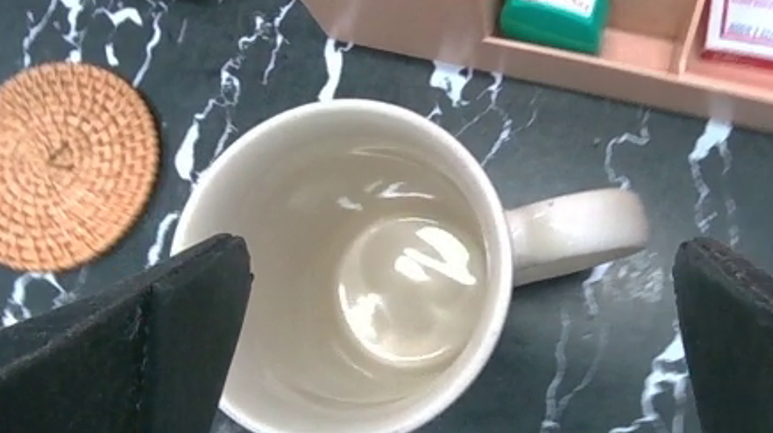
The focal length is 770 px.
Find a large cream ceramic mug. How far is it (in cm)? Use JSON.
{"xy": [393, 255], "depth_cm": 33.1}
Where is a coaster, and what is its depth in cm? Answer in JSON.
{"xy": [50, 179], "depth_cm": 35.1}
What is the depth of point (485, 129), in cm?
35.2
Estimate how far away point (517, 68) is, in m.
0.341
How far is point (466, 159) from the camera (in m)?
0.208
